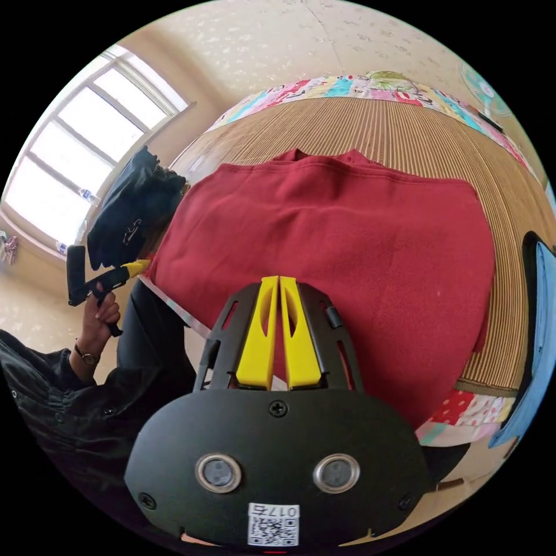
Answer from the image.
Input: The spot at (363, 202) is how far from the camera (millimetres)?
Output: 250 millimeters.
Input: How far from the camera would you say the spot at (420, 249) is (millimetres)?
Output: It's 174 millimeters away.
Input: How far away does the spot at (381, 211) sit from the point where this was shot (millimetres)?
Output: 229 millimeters, roughly.
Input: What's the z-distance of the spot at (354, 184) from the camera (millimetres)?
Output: I'd estimate 269 millimeters.
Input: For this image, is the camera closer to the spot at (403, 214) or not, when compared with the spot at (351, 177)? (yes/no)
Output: Yes
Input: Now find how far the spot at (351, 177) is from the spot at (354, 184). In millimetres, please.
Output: Approximately 21 millimeters.
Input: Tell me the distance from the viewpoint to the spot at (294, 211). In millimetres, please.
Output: The camera is 282 millimeters from the spot at (294, 211).
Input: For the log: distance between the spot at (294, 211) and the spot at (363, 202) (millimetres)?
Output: They're about 131 millimeters apart.
